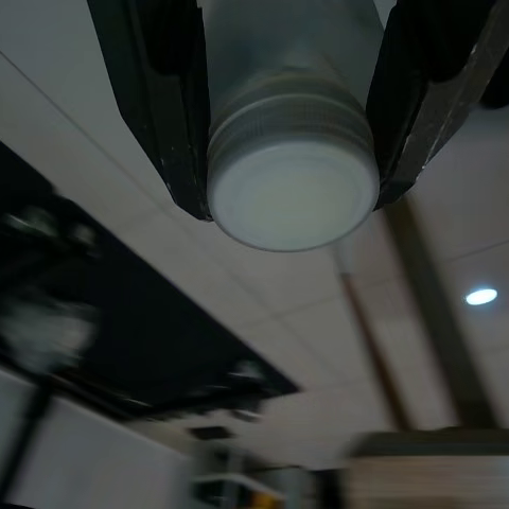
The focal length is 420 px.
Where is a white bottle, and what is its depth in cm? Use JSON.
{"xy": [294, 172], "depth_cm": 7.3}
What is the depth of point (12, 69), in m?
0.816
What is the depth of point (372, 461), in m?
0.307
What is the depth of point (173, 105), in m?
0.065
